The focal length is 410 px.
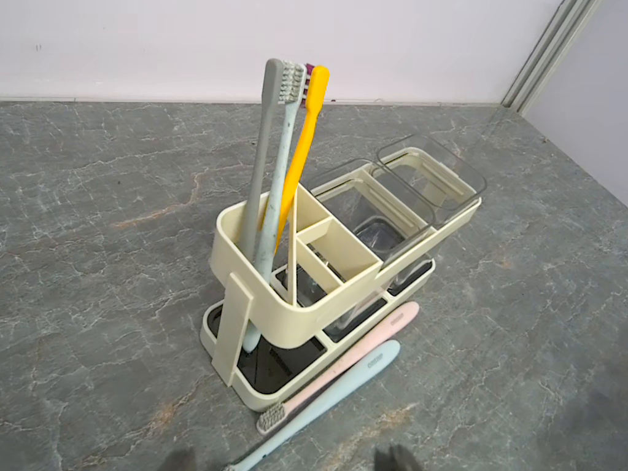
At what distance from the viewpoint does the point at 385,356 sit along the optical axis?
0.335 metres

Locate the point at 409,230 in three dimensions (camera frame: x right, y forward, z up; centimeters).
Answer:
(7.1, 32.1, 0.3)

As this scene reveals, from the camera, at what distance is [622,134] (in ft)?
2.270

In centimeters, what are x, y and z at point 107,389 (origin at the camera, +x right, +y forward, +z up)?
(-13.8, 26.3, -9.6)

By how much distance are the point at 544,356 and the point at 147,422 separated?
347 mm

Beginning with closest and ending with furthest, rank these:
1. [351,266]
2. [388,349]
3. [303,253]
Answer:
[303,253], [351,266], [388,349]

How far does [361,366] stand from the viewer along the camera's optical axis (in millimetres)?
322

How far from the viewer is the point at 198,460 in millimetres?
253

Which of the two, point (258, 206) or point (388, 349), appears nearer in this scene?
point (258, 206)

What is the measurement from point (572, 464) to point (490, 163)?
1.301 feet

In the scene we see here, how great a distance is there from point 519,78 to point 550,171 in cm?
23.2

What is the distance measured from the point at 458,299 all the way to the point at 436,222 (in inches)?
5.09

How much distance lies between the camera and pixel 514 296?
1.451ft

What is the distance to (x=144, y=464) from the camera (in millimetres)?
242

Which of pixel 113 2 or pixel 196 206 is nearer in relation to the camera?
pixel 196 206

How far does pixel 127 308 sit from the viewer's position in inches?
12.02

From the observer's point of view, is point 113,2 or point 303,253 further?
point 113,2

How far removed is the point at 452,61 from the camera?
0.710 meters

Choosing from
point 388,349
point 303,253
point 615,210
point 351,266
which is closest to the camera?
point 303,253

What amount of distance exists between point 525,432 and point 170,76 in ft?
1.693

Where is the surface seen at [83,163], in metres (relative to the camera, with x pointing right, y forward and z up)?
(-0.229, 0.392, 0.066)

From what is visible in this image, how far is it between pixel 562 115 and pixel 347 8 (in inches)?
17.31

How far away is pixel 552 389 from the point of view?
0.375 meters
